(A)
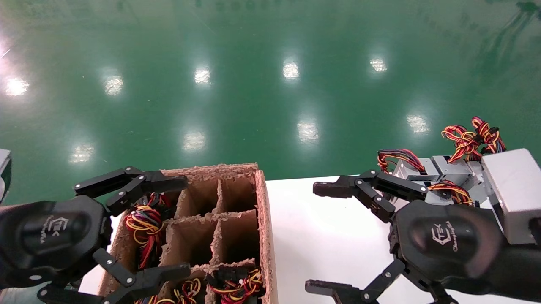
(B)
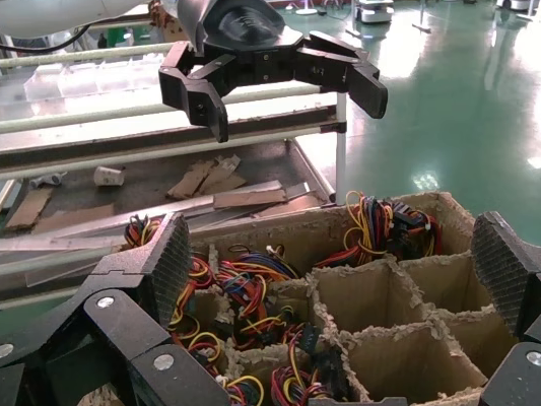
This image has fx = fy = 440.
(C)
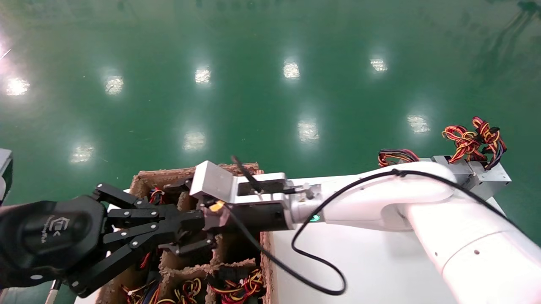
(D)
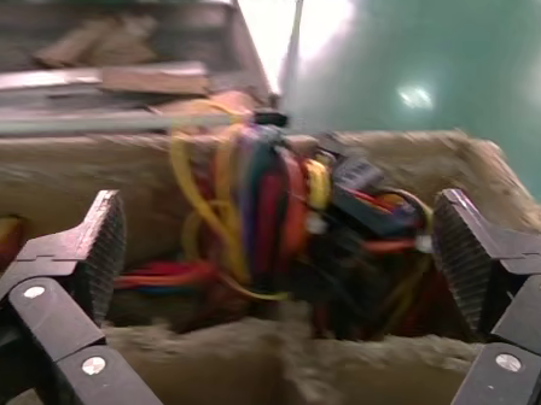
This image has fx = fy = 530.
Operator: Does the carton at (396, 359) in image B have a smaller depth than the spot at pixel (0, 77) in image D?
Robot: Yes.
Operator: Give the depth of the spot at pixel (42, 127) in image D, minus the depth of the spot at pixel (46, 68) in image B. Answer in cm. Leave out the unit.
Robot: -50.9
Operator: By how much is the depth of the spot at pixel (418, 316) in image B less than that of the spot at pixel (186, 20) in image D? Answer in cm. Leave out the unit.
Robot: 103.1
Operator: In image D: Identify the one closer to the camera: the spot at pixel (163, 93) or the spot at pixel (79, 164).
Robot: spot at pixel (79, 164)
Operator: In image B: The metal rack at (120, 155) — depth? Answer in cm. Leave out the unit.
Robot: 110.7
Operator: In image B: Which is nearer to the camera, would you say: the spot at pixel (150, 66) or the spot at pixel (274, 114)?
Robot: spot at pixel (274, 114)
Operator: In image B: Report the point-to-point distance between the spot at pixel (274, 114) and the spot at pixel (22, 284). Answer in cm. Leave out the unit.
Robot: 83.7
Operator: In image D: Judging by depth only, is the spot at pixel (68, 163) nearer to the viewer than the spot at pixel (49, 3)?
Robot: Yes.
